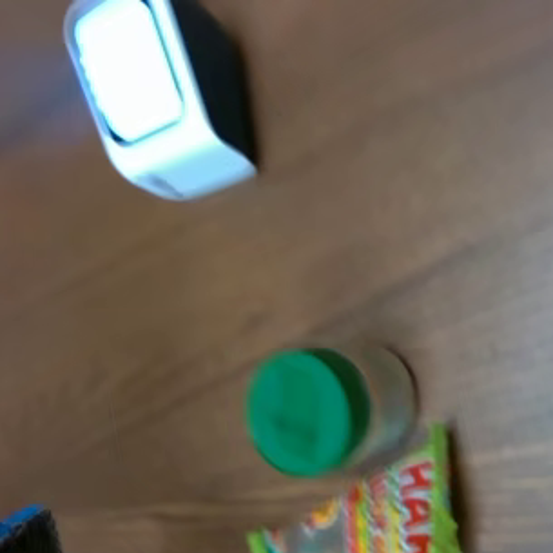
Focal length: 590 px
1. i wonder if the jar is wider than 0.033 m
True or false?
True
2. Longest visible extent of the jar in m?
The actual length of the jar is close to 0.098 m.
